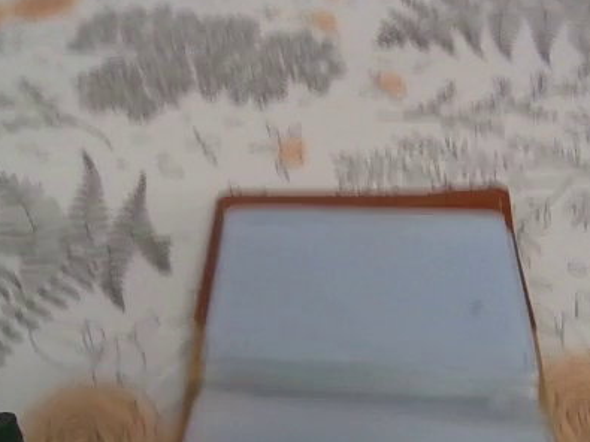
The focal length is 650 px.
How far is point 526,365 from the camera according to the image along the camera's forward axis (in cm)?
18.4

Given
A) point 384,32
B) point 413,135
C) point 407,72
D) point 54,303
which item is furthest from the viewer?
point 384,32

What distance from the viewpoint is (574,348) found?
19.8cm

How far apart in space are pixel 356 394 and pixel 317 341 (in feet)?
0.07

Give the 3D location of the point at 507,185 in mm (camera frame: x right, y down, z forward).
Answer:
(81, -13, 244)

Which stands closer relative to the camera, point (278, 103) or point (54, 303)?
point (54, 303)

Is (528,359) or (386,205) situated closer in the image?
(528,359)

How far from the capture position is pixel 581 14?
0.33 metres

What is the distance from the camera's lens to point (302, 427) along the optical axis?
0.18 m

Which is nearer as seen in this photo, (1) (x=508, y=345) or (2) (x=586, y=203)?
(1) (x=508, y=345)

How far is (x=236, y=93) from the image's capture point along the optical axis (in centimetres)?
28.1

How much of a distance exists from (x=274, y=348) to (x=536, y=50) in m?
0.20

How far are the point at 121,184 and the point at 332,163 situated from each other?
0.08m

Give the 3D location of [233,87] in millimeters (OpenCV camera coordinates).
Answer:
(-27, -59, 284)

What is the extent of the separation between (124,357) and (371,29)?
201 millimetres

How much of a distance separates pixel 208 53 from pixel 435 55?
4.18 inches

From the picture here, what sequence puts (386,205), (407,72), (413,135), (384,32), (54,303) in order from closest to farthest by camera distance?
1. (54,303)
2. (386,205)
3. (413,135)
4. (407,72)
5. (384,32)

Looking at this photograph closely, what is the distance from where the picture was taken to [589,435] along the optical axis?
0.18m

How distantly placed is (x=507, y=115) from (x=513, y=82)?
24mm

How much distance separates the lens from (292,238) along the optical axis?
0.713 ft

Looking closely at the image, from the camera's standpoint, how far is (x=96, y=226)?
0.23m

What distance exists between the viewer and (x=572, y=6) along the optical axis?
332 mm

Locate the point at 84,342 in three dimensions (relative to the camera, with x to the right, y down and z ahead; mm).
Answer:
(-64, 37, 199)
